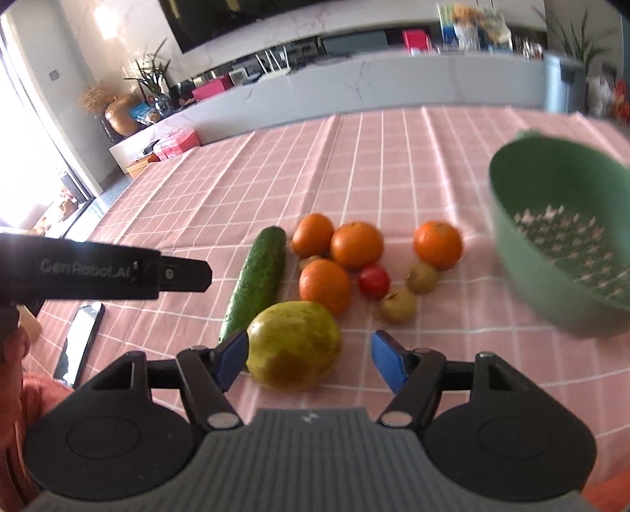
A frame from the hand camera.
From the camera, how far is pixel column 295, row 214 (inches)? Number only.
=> 13.4
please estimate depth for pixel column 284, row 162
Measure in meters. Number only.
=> 0.443
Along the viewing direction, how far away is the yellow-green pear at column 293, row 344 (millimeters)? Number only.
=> 168
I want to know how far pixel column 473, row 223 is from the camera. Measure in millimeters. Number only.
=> 256
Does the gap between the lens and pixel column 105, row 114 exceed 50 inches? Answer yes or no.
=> Yes.
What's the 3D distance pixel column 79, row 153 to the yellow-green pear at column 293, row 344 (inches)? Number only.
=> 114.9
